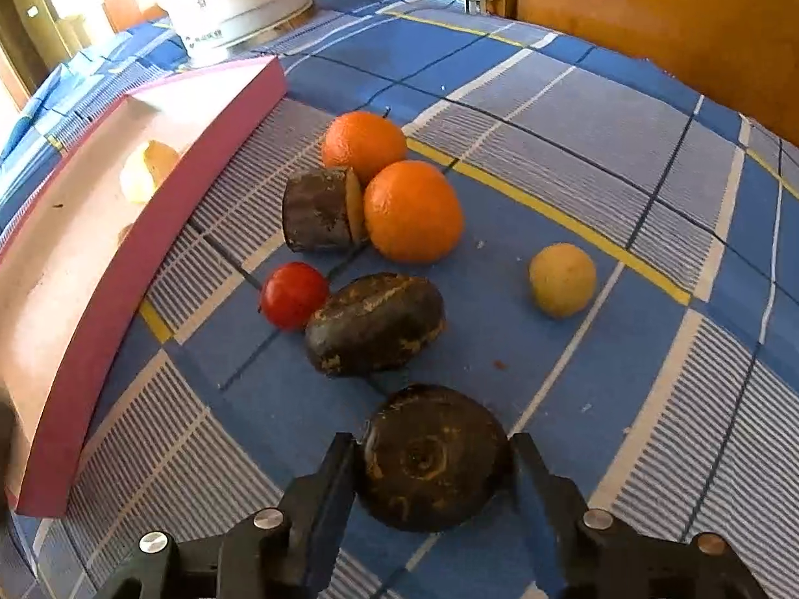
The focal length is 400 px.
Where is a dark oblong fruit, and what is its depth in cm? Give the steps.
Position in the image: (434, 452)
Edge pixels: (368, 426), (489, 498)
Apparent size = √((489 - 368)² + (498 - 426)²) = 141 px
Actual size ≈ 4.0 cm
Distance = focal length · actual size / apparent size = 400 · 4.0 / 141 = 11.3 cm
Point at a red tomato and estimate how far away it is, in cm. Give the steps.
Position in the image: (294, 291)
Edge pixels: (269, 321), (315, 268)
Apparent size = √((315 - 269)² + (321 - 268)²) = 70 px
Actual size ≈ 2.6 cm
Distance = focal length · actual size / apparent size = 400 · 2.6 / 70 = 14.9 cm
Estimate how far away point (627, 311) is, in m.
0.151
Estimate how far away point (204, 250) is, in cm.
17.5
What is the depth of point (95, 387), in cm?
13.6
